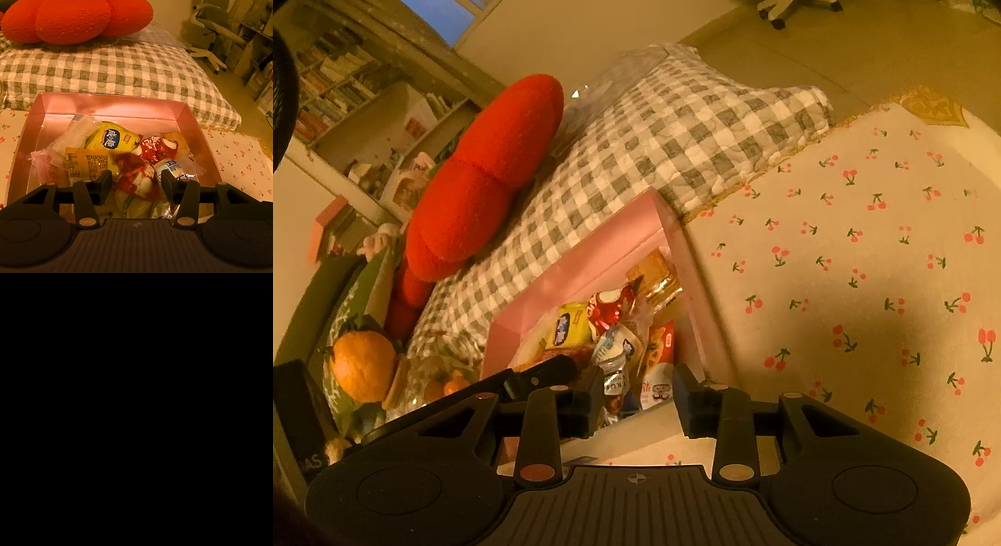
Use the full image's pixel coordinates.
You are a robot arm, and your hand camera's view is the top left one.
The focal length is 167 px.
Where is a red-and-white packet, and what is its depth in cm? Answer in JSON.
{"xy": [160, 147], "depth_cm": 21.5}
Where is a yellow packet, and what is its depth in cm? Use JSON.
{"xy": [113, 139], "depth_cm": 22.2}
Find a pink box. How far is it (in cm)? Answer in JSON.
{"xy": [113, 105], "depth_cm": 27.3}
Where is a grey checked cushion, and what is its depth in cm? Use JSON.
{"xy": [102, 72], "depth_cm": 26.8}
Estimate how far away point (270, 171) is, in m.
0.295
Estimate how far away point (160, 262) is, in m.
0.039
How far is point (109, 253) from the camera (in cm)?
4.3
